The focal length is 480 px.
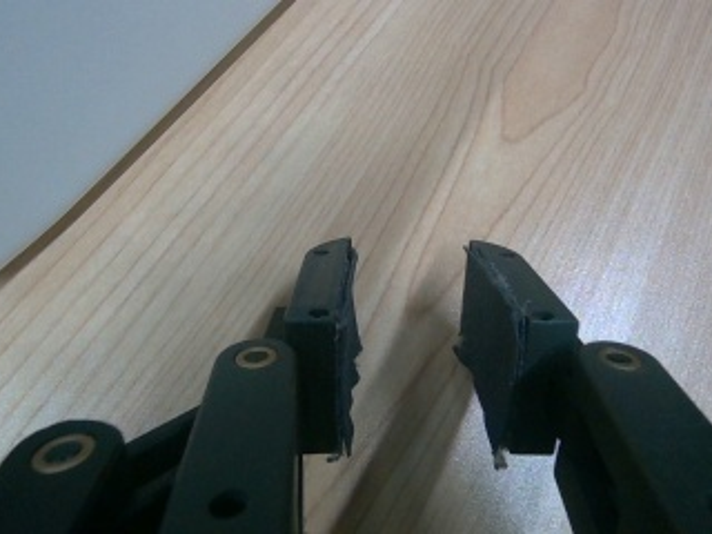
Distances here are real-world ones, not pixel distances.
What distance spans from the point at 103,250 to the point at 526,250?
103mm

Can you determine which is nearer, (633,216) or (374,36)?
(633,216)

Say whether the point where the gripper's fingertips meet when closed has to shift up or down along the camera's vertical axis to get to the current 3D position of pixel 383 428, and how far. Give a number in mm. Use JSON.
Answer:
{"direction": "down", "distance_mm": 26}

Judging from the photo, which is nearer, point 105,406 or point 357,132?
point 105,406

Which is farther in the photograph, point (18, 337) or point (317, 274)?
point (18, 337)

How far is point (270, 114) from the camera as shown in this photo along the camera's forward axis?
135mm

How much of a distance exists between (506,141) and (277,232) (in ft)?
0.225

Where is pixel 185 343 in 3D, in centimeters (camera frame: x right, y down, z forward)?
(-3.8, 1.7, 10.8)

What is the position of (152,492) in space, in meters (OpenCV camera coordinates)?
(-0.026, 0.029, 0.061)

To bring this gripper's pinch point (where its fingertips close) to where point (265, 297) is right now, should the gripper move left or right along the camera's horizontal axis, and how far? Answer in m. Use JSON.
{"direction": "left", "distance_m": 0.033}

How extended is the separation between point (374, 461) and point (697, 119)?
5.32 inches

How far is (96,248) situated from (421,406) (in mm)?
85

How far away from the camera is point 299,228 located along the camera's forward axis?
0.120 meters

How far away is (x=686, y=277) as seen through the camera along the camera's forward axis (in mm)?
119

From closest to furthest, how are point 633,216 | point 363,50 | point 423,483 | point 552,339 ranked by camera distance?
point 552,339
point 423,483
point 633,216
point 363,50

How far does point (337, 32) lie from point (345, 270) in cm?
9.7

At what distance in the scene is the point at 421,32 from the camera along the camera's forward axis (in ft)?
0.494

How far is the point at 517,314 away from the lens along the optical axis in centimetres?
7.1

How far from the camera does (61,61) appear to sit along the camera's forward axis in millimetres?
92

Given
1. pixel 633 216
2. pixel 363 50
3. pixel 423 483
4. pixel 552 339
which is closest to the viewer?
pixel 552 339

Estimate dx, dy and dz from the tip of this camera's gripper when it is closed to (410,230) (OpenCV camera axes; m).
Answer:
(0.002, -0.017, 0.008)

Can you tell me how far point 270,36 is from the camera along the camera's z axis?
14.7 cm

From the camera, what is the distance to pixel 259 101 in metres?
0.137

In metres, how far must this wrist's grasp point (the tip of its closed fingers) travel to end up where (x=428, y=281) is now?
0.007

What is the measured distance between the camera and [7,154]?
9.1cm

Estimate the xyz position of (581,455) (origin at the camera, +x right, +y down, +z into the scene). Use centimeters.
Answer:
(3.1, 2.6, 6.6)

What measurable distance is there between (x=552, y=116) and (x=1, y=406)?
154 millimetres
